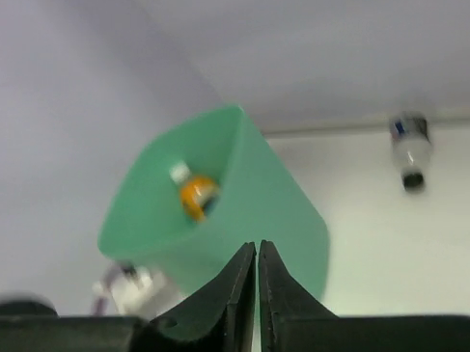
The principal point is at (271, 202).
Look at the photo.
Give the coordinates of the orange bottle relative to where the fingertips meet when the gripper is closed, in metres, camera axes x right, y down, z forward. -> [-0.099, -0.034, 0.405]
